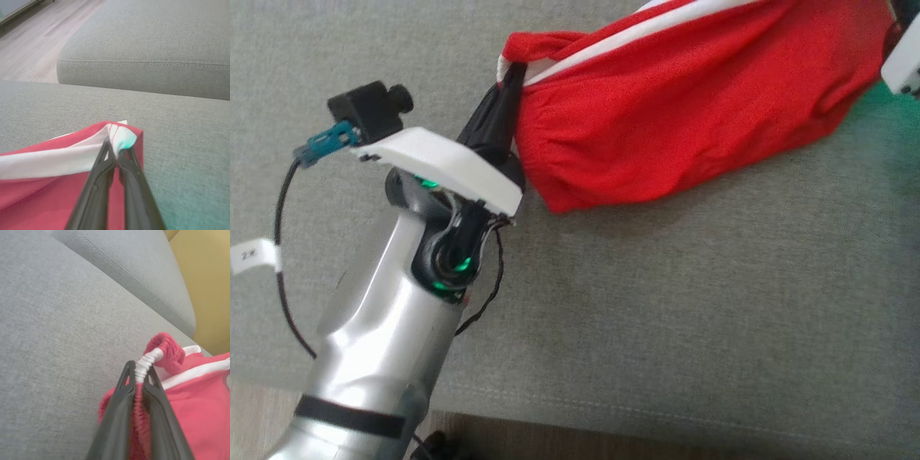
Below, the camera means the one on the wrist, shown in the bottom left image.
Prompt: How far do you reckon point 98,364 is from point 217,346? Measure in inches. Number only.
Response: 23.2

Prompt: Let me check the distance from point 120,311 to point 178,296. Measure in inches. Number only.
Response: 15.7

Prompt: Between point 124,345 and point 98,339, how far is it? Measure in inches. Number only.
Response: 1.4

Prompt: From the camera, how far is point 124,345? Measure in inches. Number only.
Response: 7.5

